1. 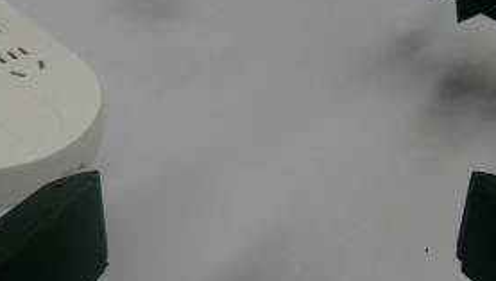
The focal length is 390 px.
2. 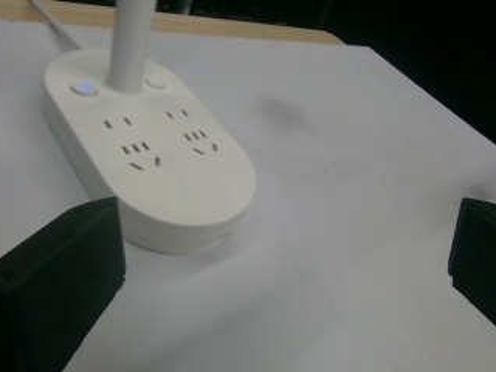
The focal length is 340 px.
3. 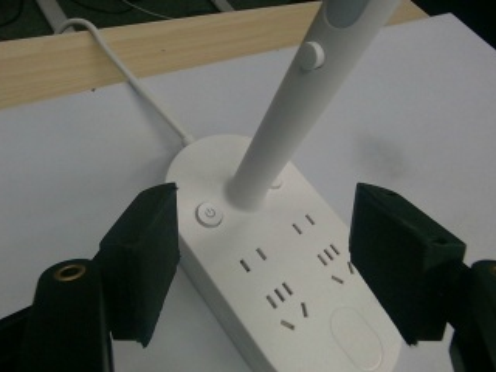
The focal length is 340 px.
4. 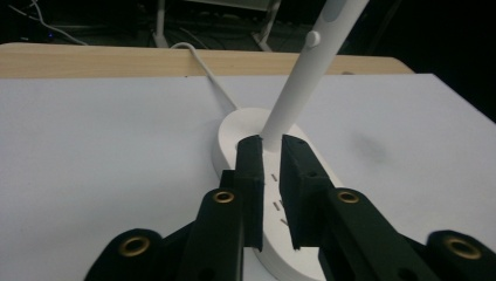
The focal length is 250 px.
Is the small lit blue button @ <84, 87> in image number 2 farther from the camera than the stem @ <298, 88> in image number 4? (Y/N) Y
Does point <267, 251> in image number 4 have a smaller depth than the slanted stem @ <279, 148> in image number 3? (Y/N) N
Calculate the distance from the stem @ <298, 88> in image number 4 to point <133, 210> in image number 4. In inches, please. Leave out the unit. 6.3
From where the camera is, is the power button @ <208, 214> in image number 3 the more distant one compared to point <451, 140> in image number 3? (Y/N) N
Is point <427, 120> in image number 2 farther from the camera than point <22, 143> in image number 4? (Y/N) Y
